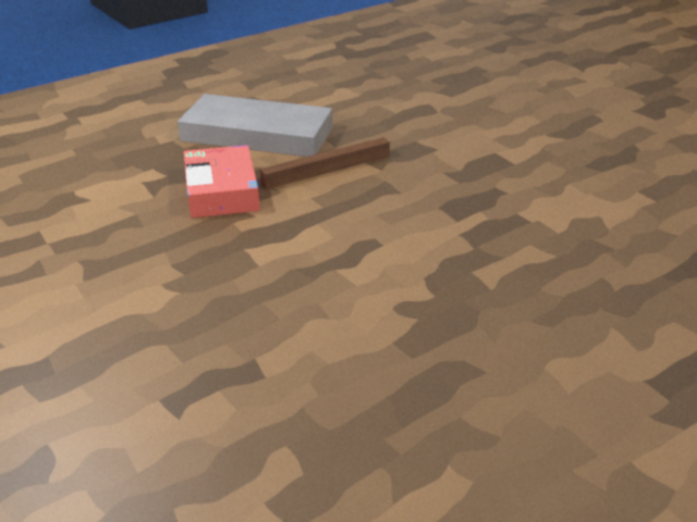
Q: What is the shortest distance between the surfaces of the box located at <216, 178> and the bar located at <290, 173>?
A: 0.008 meters
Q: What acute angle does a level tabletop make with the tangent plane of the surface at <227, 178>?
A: 0 degrees
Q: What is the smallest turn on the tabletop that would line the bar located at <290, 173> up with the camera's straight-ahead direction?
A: 61 degrees
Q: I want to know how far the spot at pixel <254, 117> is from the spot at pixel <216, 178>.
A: 0.151 meters
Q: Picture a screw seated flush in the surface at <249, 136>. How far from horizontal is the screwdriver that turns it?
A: 0 degrees
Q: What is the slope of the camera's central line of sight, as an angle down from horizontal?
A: 36 degrees
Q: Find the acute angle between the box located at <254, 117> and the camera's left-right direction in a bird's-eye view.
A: 14 degrees
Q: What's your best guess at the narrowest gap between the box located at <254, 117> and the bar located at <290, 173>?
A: 0.024 meters
